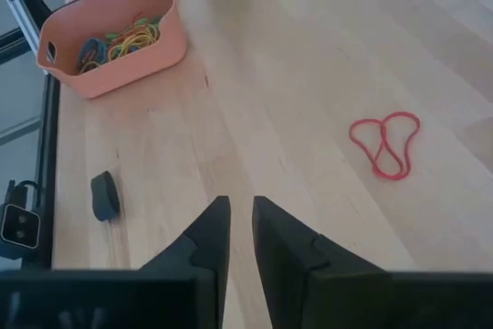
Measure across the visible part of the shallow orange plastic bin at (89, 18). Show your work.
True size ≈ 20.9 cm
Edge pixels: (38, 48), (185, 48)
Size in pixels = 185 - 38 = 147 px
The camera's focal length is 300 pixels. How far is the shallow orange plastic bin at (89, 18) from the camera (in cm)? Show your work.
Depth = focal length * true size / size in pixels = 300 * 20.9 / 147 = 42.7 cm
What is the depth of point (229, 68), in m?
0.397
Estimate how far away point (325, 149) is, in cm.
29.8
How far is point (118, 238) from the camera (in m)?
0.315
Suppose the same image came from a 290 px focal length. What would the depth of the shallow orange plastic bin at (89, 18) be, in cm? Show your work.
Depth = focal length * true size / size in pixels = 290 * 20.9 / 147 = 41.2 cm
